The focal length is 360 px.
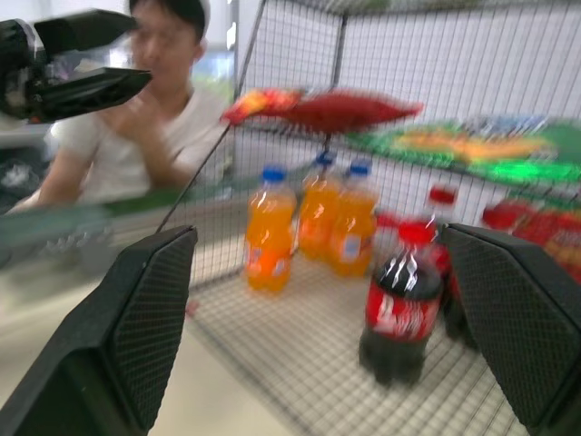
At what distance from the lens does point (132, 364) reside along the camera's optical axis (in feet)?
0.206

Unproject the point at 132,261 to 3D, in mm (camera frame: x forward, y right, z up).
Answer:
(71, -31, -9)

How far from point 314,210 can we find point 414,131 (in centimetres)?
22.8

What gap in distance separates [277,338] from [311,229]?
18.6 cm

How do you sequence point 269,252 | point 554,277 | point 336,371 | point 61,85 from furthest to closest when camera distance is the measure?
1. point 269,252
2. point 336,371
3. point 61,85
4. point 554,277

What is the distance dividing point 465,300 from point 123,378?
0.080 meters

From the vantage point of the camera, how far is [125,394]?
0.061 m

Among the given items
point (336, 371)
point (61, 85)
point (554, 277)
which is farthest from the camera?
point (336, 371)

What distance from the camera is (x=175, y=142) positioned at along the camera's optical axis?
0.910 meters

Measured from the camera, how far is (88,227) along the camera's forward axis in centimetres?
44.3

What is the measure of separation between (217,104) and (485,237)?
95.5 centimetres

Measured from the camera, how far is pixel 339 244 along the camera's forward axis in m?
0.484

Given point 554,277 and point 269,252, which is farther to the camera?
point 269,252

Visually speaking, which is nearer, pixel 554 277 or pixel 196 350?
pixel 554 277

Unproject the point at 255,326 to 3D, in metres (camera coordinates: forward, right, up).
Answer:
(0.397, -0.034, -0.123)

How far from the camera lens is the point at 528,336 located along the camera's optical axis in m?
0.067

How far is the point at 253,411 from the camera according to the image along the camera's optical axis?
296 millimetres

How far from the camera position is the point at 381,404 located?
314 millimetres

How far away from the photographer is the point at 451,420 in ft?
0.998

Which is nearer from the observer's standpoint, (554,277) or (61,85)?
(554,277)

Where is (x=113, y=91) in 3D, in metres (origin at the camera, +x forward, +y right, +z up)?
(0.297, -0.144, 0.104)

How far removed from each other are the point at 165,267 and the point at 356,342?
1.144 feet

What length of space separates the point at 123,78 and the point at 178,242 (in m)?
0.265
